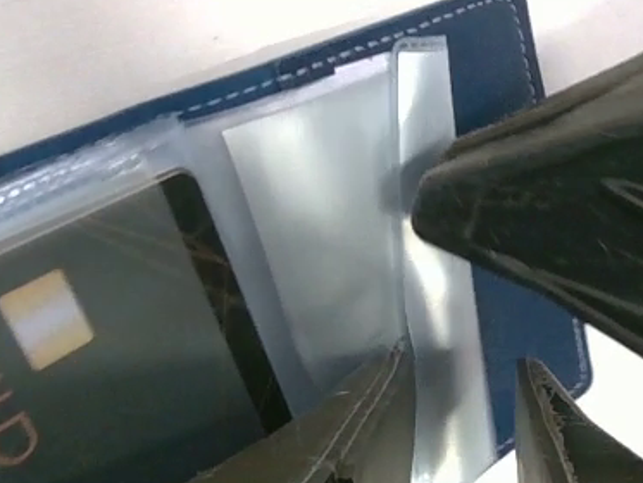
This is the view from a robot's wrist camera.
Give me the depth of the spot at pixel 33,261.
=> 4.2in or so.
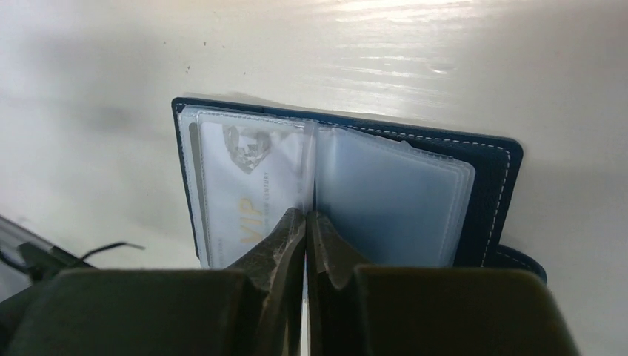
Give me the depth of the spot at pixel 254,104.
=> 6.0in or so.
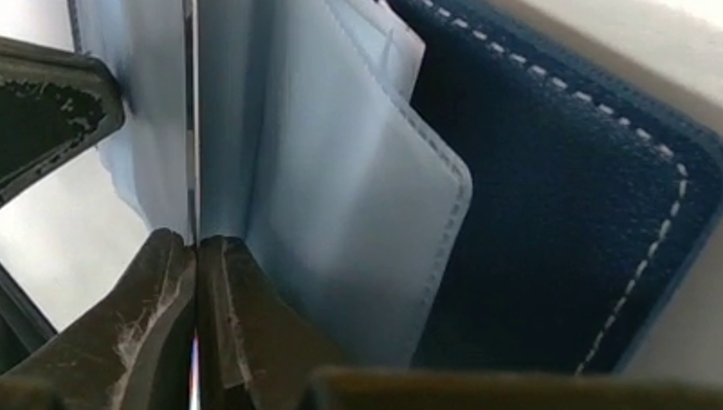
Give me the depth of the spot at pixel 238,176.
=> 5.9in or so.
